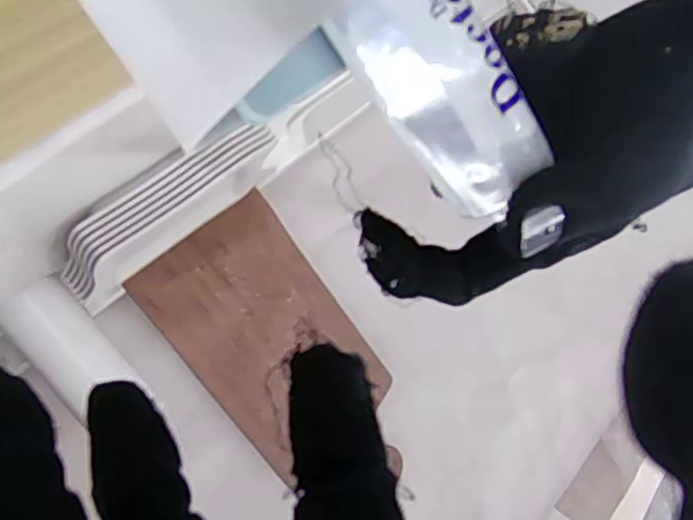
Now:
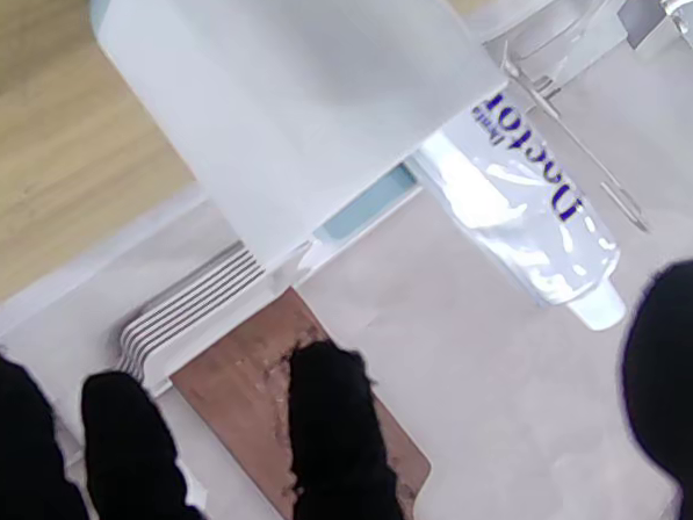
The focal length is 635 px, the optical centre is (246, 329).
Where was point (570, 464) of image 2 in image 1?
[519, 379]
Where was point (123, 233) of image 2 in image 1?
[64, 138]
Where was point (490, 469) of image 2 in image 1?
[442, 384]
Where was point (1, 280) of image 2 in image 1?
out of view
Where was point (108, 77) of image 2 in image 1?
out of view
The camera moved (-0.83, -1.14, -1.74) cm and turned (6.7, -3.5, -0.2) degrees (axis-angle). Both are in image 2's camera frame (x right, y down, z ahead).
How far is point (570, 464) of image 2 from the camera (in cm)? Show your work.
Match in image 1: (519, 379)
Lens distortion: small
With the camera's turn undone = (519, 379) rotated by (-6.7, 3.5, 0.2) degrees = (571, 458)
Parallax in y = 458 - 464 = -6 px, too small to triangulate
Depth by eye ≈ 71.3 cm
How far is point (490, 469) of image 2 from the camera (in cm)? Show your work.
Match in image 1: (442, 384)
Lens distortion: small
With the camera's turn undone = (442, 384) rotated by (-6.7, 3.5, 0.2) degrees = (489, 463)
Parallax in y = 463 - 469 = -6 px, too small to triangulate
Depth by eye ≈ 68.0 cm
